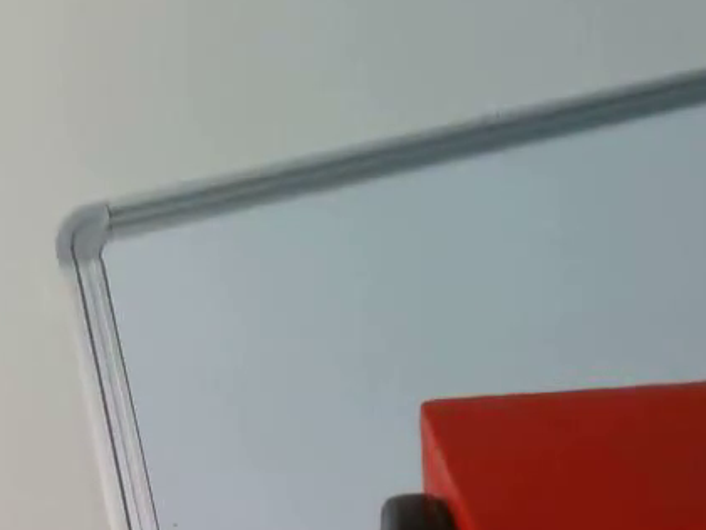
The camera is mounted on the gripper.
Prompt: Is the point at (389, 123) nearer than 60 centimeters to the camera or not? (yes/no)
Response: yes

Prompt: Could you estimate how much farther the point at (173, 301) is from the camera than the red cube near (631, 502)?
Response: 31.0 centimeters

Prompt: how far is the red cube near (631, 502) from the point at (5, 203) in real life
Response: 36.9 centimeters

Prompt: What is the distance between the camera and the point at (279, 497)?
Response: 39.2 centimeters

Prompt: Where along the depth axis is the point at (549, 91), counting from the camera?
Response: 47.5 centimeters

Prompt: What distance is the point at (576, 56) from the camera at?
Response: 48.4 centimeters

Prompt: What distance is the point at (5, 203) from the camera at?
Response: 42.8 centimeters

